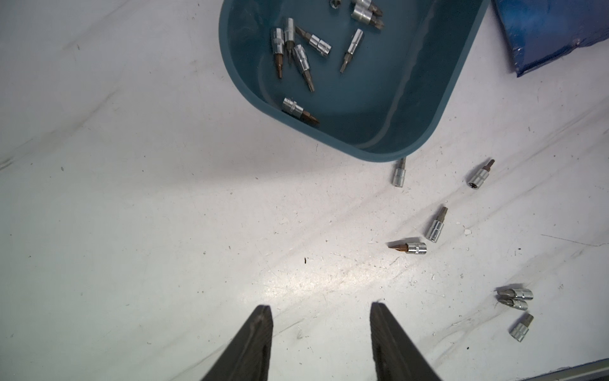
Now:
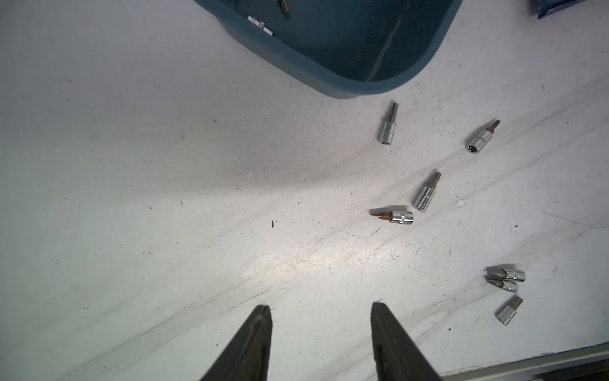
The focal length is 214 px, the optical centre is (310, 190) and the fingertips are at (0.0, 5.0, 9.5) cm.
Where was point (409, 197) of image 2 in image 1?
[421, 229]
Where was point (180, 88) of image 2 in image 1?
[229, 154]
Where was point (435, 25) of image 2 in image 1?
[433, 107]
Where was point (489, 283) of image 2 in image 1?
[500, 303]
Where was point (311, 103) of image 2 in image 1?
[334, 157]
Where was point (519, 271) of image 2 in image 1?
[526, 290]
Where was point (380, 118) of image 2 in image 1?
[392, 165]
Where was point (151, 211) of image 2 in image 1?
[204, 256]
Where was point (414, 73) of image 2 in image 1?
[420, 144]
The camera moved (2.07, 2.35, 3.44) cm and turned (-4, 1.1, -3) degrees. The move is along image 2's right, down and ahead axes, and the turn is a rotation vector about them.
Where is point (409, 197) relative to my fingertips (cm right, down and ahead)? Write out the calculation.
In image 1: (421, 229)
Lens distortion: small, but non-square pixels can throw off triangulation
Depth ≈ 20.2 cm
Right of the camera = (x - centre x) * depth / focal length = (409 - 310) * 20.2 / 214 = 9.3 cm
Down from the camera = (y - centre y) * depth / focal length = (197 - 190) * 20.2 / 214 = 0.7 cm
From the fingertips = (right, down, depth) - fingertips = (9.3, 0.7, 20.2) - (0.0, 5.0, 9.5) = (9.3, -4.3, 10.7) cm
If I closed now, would that point be between the fingertips? no
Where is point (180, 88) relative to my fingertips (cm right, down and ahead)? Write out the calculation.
In image 1: (229, 154)
Lens distortion: small, but non-square pixels can throw off triangulation
Depth ≈ 16.2 cm
Right of the camera ≈ -9.9 cm
Down from the camera ≈ -7.2 cm
From the fingertips = (right, down, depth) - fingertips = (-9.9, -7.2, 16.2) - (0.0, 5.0, 9.5) = (-9.9, -12.2, 6.7) cm
If I closed now, would that point be between the fingertips? no
